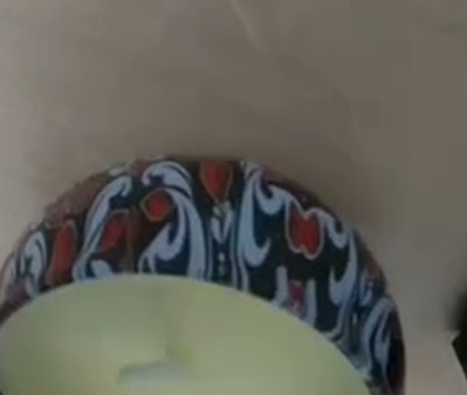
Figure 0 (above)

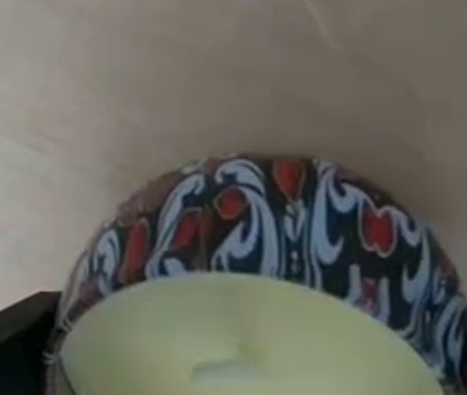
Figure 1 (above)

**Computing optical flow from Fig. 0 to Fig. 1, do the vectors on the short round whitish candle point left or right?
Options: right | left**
right

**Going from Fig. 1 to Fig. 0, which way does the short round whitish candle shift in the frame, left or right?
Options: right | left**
left

